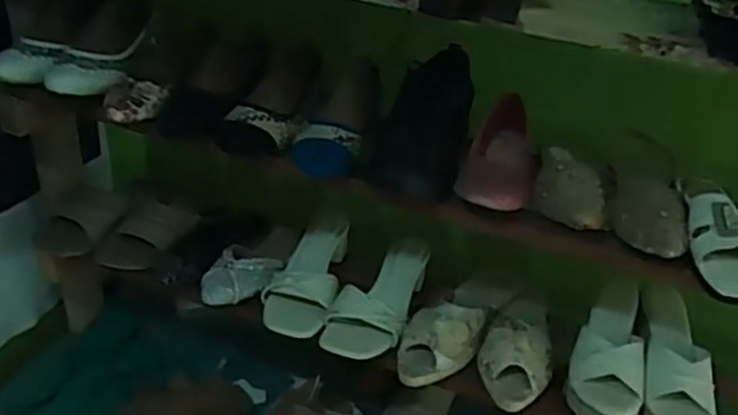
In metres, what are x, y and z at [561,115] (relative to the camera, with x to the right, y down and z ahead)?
(0.275, -0.132, 1.065)

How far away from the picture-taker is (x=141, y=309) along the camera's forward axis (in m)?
1.406

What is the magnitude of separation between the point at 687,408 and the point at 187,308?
0.838m

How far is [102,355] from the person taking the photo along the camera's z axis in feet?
4.170

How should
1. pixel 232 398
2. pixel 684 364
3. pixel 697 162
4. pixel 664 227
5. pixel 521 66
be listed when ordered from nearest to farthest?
pixel 664 227 < pixel 684 364 < pixel 697 162 < pixel 521 66 < pixel 232 398

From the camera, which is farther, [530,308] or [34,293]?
[34,293]

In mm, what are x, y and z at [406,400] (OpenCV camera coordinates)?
(56, 290, 1116)

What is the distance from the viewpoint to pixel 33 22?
0.981 metres

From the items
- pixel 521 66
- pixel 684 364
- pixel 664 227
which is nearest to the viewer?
pixel 664 227

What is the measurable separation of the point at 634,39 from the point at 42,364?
1.047 meters

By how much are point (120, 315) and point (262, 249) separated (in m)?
0.425

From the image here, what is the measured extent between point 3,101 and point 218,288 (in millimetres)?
362

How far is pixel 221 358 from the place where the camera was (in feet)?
4.038

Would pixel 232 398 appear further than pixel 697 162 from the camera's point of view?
Yes

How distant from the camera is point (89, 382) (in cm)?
117.4

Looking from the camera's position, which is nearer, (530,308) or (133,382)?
(530,308)

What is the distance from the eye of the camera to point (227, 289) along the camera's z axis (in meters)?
0.991

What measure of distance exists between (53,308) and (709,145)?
1071mm

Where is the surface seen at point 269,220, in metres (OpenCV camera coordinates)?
(-0.151, 0.019, 1.133)

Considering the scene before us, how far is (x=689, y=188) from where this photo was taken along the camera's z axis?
88.8 centimetres

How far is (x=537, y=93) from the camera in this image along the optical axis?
1.067 metres

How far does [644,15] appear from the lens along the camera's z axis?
733mm

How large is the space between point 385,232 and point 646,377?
44.1cm
